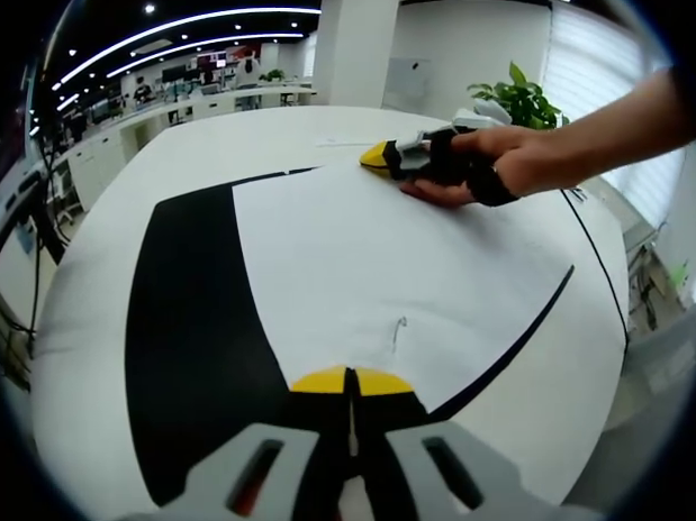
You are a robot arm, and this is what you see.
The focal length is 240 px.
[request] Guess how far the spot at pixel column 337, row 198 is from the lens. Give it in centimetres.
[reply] 25.3 centimetres
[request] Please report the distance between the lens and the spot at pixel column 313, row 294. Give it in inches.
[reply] 6.2 inches
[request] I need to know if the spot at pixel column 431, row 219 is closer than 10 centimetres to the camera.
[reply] No
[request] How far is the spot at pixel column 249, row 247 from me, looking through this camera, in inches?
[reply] 7.4 inches
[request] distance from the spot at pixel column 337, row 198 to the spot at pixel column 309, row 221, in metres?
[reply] 0.053 metres
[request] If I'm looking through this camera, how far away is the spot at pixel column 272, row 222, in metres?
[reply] 0.213 metres
